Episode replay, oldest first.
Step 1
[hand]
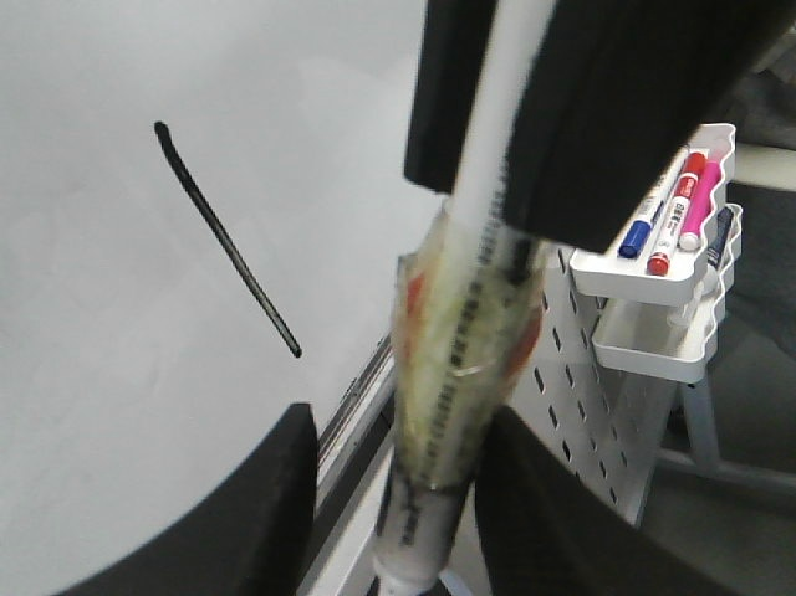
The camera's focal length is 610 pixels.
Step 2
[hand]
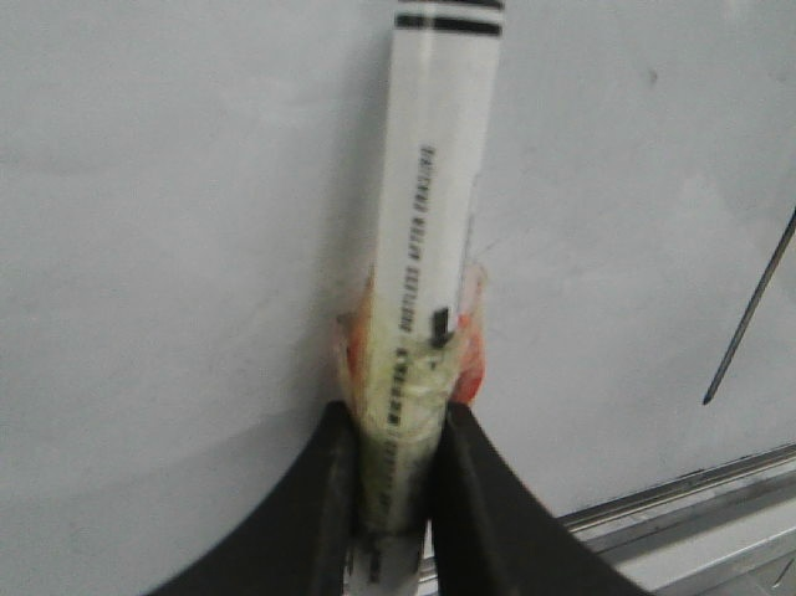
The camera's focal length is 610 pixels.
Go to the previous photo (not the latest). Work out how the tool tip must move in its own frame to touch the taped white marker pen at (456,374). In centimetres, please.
0.9 centimeters right, 2.2 centimeters up and 1.0 centimeters back.
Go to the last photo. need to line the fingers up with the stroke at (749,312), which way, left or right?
Confirmed: right.
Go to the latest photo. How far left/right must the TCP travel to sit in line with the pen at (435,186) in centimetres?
Roughly 0.6 centimeters right.
